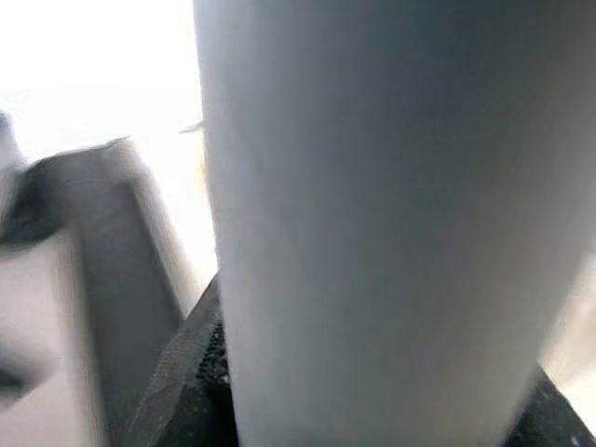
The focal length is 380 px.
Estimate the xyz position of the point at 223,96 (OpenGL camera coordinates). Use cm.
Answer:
(-1.0, 1.6, -5.0)

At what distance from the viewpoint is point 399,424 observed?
6.2 cm

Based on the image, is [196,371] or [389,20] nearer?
[389,20]

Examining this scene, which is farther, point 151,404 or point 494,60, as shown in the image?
point 151,404

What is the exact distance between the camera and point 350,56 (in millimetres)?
42

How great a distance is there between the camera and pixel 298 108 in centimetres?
4.5

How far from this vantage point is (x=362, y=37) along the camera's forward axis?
0.136 ft

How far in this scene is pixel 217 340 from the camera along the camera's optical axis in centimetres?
6.9

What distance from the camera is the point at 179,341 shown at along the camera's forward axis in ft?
0.229

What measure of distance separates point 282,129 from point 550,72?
0.101ft

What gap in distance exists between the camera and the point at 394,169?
0.146 feet

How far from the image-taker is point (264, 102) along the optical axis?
4.7cm

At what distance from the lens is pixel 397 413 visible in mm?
61

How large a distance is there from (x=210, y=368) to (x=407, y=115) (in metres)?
0.052

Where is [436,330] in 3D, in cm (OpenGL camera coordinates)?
(2.0, -1.6, -5.4)

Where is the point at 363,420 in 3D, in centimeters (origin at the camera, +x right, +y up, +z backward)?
(1.1, -3.3, -6.2)

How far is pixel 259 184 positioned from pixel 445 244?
2.5cm

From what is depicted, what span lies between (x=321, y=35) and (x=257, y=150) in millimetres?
16
